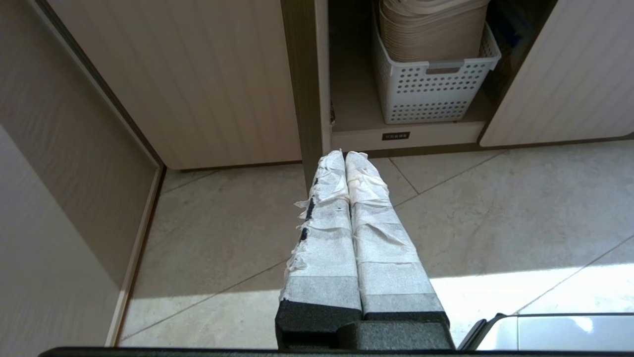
### does the camera sit more than 50 inches from pixel (67, 39)
Answer yes or no.
no

### Depth estimate for pixel (194, 336), please. Give it in inches. Digits only.
26.5

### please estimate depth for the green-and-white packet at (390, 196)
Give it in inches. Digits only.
can't see any green-and-white packet

### Where in the image do you see the tiled floor, and how far from the camera (in inches)?
(495, 208), 32.2 inches

